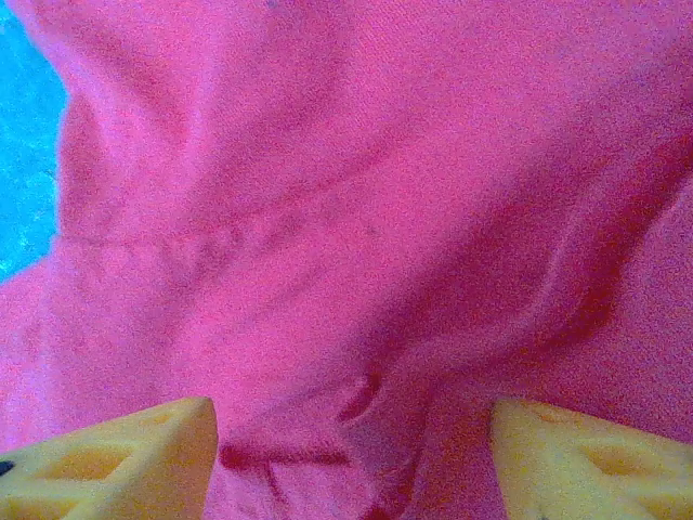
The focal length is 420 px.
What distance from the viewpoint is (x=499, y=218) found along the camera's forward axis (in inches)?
3.71

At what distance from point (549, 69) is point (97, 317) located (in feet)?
0.46

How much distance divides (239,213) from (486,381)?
0.254 feet

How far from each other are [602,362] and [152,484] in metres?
0.09

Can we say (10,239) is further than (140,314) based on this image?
Yes

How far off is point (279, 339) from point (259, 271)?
2.1 cm

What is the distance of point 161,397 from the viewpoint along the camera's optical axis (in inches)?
5.65

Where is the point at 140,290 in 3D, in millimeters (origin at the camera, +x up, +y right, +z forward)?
(-10, -63, 126)

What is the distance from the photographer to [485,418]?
0.335ft

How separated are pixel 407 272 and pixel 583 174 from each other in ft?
0.15

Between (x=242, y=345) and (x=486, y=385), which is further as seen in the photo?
(x=242, y=345)

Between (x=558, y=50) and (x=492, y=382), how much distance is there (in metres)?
0.07

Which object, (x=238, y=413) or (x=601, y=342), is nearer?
(x=601, y=342)

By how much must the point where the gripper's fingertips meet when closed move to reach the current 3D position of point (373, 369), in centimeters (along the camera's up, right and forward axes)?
(0.5, 0.6, 2.0)

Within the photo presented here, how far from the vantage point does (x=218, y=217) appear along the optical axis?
118 mm

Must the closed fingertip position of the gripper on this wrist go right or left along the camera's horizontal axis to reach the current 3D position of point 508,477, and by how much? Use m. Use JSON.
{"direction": "right", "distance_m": 0.031}

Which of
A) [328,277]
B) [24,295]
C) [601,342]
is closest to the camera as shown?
[601,342]

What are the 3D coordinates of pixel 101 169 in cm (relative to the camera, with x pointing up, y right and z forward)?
(2.7, -7.7, 12.9)

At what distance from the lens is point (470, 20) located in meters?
0.09

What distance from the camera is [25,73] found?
6.44 inches

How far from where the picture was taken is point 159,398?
144 mm

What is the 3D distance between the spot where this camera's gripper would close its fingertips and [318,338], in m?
0.03

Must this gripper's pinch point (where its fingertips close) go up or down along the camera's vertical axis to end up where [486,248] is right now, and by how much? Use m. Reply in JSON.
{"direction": "up", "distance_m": 0.037}

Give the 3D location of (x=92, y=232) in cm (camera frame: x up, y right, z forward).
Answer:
(0.7, -7.6, 12.3)

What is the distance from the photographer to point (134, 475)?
61 millimetres

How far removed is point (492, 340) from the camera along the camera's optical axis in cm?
9.9

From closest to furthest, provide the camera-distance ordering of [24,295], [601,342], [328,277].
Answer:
1. [601,342]
2. [328,277]
3. [24,295]
